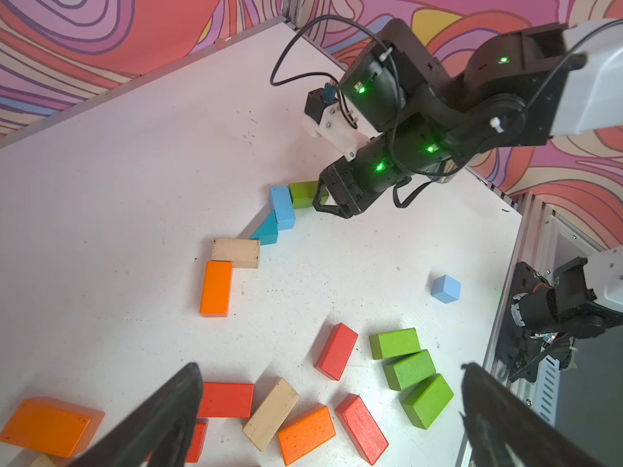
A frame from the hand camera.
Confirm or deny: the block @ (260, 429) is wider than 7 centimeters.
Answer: Nope.
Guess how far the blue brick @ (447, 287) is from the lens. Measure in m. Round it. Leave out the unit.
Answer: 0.41
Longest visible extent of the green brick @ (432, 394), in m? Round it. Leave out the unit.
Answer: 0.07
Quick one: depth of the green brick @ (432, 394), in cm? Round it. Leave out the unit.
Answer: 33
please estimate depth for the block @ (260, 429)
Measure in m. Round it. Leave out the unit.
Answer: 0.27
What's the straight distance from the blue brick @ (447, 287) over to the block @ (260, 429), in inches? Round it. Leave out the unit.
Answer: 12
